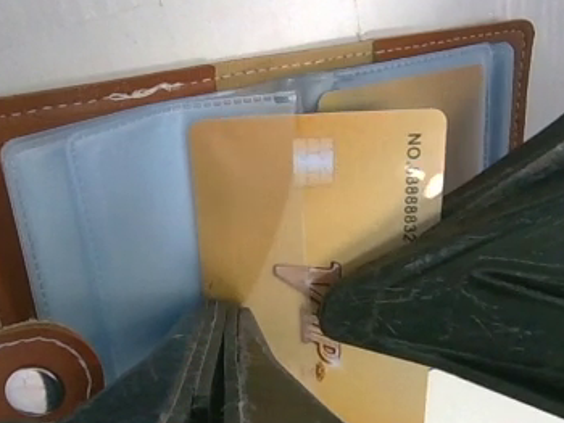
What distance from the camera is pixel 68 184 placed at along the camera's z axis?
4.67 inches

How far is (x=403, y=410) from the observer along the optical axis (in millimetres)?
159

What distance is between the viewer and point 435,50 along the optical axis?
0.557 feet

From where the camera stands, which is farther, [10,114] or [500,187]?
[500,187]

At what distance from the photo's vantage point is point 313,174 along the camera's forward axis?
14.4cm

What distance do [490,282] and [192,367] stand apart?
0.069 m

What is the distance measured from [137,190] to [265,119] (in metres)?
0.031

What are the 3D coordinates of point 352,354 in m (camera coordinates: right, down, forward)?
(0.017, 0.035, 0.155)

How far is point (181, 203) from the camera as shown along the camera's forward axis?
0.136 metres

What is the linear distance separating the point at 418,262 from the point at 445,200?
21mm

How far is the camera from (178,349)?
106 millimetres

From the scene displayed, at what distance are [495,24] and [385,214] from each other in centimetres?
7.2

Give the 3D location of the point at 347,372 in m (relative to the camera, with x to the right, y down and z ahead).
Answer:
(0.016, 0.040, 0.156)

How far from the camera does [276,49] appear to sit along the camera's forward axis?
5.74 inches

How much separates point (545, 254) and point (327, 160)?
0.161ft

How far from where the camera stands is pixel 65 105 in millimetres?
119

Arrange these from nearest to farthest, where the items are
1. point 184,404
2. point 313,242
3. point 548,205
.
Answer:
1. point 184,404
2. point 548,205
3. point 313,242

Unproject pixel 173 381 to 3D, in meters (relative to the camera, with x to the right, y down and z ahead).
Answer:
(-0.016, 0.025, 0.091)

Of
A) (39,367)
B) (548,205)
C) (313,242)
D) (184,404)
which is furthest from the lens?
(313,242)

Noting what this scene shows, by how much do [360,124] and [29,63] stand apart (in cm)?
6.9

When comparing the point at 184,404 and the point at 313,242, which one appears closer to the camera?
the point at 184,404

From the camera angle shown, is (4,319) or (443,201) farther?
(443,201)

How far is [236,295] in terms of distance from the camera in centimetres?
15.0
